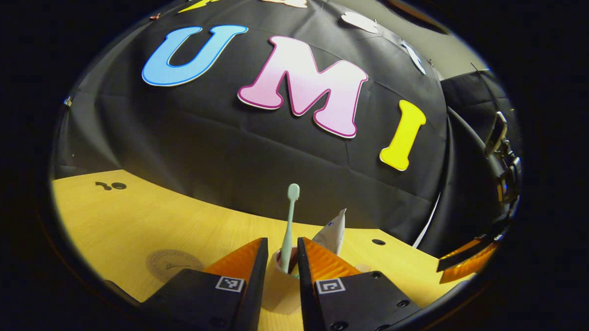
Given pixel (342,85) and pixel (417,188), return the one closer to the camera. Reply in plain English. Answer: Pixel (342,85) is in front.
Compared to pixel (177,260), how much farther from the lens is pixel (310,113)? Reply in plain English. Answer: Something like 254 millimetres.
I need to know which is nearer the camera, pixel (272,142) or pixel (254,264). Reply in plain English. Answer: Pixel (254,264).
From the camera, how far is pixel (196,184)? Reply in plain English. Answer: Estimated at 417 millimetres.
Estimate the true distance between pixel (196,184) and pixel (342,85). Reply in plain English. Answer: Just about 570 millimetres.
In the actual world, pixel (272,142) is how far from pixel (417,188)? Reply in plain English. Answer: 667 millimetres
